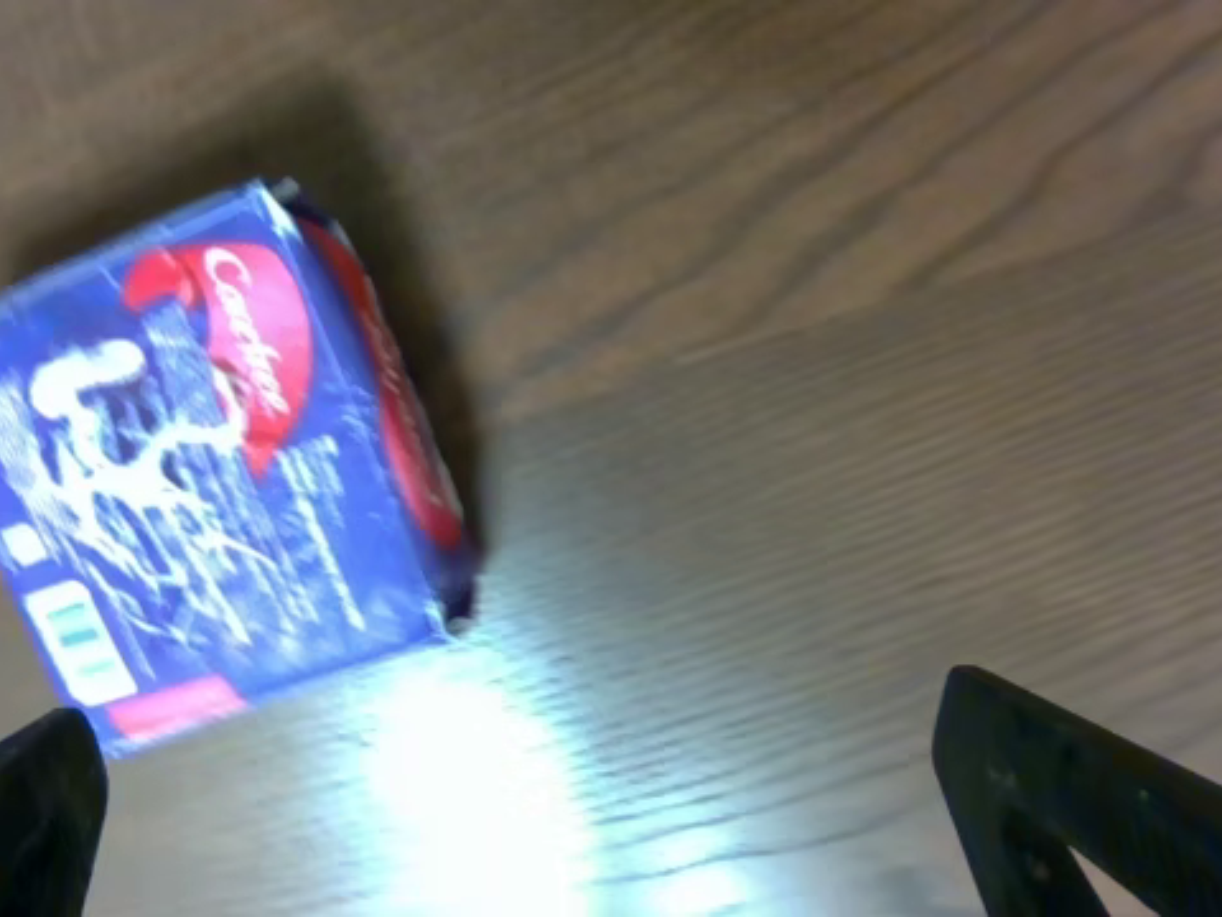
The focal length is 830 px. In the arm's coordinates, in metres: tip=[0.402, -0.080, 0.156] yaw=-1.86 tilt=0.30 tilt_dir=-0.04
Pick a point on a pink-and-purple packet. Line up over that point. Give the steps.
Pink-and-purple packet: pixel (164, 403)
Going straight down, the gripper lands at: (538, 497)
Error right in the picture ≈ -0.090 m
Error up in the picture ≈ 0.033 m
Picture right, in the arm's axes = (cos(yaw), sin(yaw)) = (cos(-1.86), sin(-1.86)) = (-0.285, -0.958)
Picture up, in the arm's axes = (-sin(yaw), cos(yaw)) = (0.958, -0.285)
Move = error right · picture right + error up · picture up = -0.090 · (-0.285, -0.958) + 0.033 · (0.958, -0.285) = (0.057, 0.077) m
Goal = tip + move = (0.402, -0.080) + (0.057, 0.077) = (0.459, -0.003) m
Distance to move = √(0.057² + 0.077²) = 0.096 m
Already lined up (within 0.02 m)? 0.096 ≥ 0.02, so no
